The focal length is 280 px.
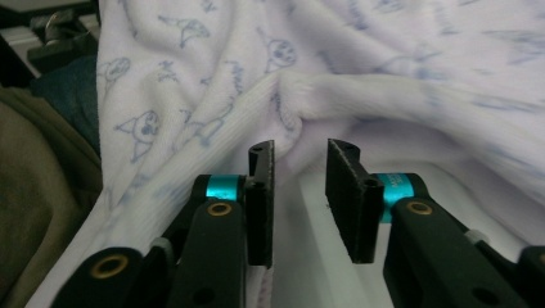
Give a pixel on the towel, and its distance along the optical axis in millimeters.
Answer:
[334,90], 131 millimeters

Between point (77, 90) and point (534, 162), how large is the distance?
0.351m

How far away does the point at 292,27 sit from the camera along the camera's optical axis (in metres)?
0.171

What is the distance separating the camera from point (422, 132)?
127 mm

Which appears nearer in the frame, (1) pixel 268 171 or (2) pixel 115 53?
(1) pixel 268 171

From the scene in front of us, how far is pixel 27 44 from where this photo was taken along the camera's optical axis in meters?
0.929

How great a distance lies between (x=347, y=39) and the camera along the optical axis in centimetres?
15.8

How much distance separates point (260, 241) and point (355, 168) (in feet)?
0.115

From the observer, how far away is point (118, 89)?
16.2cm

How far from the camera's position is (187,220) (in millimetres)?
74

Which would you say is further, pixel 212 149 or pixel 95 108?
pixel 95 108

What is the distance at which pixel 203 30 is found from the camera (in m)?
0.177

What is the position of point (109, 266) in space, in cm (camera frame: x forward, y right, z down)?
(5.5, -3.2, 2.2)

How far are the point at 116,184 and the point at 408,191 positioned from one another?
0.388 ft

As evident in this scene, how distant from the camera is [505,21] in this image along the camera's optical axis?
0.164m

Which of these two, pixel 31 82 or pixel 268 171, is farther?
pixel 31 82

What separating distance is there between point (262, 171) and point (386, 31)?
0.420 feet

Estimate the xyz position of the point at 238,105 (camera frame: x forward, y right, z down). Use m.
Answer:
(0.130, -0.016, -0.022)
